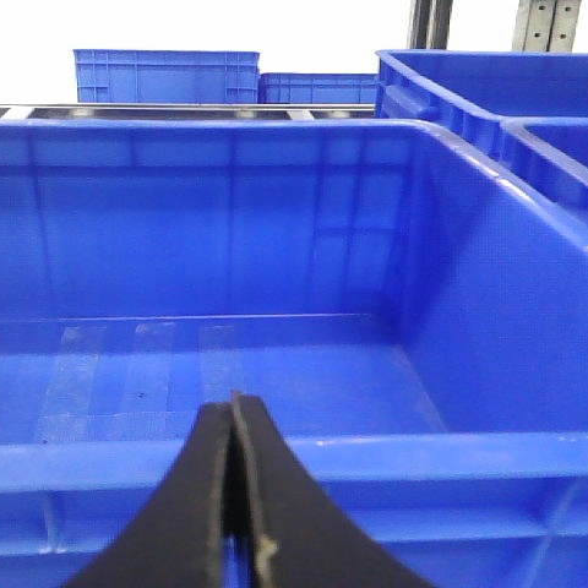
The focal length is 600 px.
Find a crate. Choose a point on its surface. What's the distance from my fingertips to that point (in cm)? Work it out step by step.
Where the fingertips would meet: pixel (235, 445), depth ≈ 11.7 cm
Crate: pixel (110, 76), depth ≈ 141.2 cm
Forward = object depth - fingertip depth = 141.2 - 11.7 = 129.5 cm
Right of the fingertips ≈ -25.8 cm
Down from the fingertips ≈ -50.6 cm
Straight-line distance = √(forward² + right² + down²) = √(129.5² + (-25.8)² + (-50.6)²) = 141.4 cm
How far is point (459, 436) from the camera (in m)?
0.157
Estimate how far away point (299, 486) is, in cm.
8.1
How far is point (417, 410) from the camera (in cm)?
40.0
